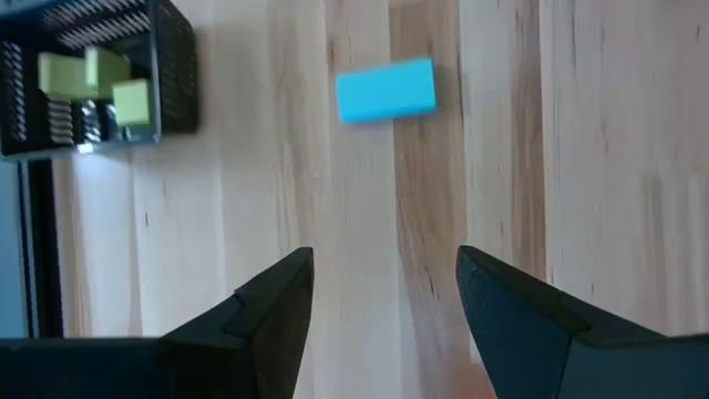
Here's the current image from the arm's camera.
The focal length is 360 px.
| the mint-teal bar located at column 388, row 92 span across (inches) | 1.2 |
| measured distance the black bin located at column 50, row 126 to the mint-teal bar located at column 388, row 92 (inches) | 11.1 |
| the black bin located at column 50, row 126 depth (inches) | 11.5 |
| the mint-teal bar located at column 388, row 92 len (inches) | 2.3 |
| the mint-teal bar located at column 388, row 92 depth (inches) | 8.6 |
